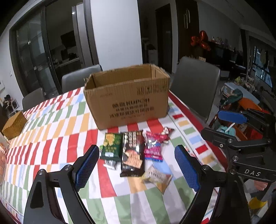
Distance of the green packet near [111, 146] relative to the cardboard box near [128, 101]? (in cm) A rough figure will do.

~12 cm

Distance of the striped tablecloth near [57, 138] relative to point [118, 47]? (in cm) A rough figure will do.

~128 cm

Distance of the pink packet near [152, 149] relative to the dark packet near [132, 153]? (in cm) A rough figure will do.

~5 cm

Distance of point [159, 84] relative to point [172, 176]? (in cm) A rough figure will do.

~23 cm

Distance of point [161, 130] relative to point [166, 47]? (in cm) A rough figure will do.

~316 cm

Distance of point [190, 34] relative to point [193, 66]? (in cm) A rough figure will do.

~204 cm

